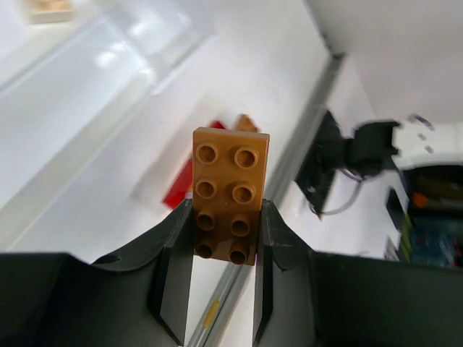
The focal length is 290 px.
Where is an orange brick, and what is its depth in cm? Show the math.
Location: (228, 157)
Opposite edges: (193, 192), (261, 200)
Size in pixels = √((261 − 193)² + (200 − 192)²) = 68 px
Real size ≈ 2.9 cm
Depth = focal length × real size ÷ size in pixels = 290 × 2.9 ÷ 68 = 12.4 cm
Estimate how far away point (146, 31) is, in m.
0.315
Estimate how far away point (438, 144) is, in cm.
40.6
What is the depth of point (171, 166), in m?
0.339
